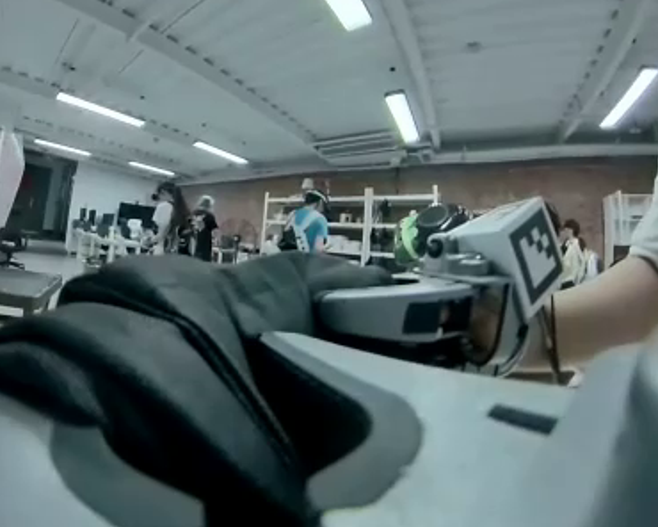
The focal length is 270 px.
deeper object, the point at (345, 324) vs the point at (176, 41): point at (176, 41)
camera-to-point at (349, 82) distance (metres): 2.68
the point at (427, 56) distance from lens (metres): 2.17
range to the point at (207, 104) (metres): 2.86
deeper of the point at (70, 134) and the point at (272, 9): point at (70, 134)
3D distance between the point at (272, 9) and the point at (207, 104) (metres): 1.82
